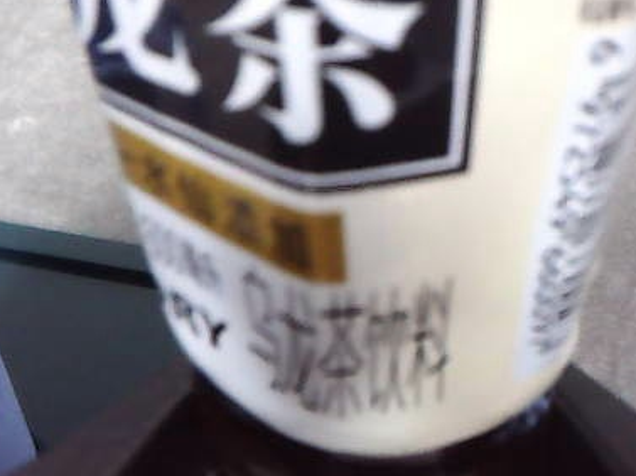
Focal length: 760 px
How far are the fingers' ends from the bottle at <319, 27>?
About 82 mm from the bottle at <319, 27>.
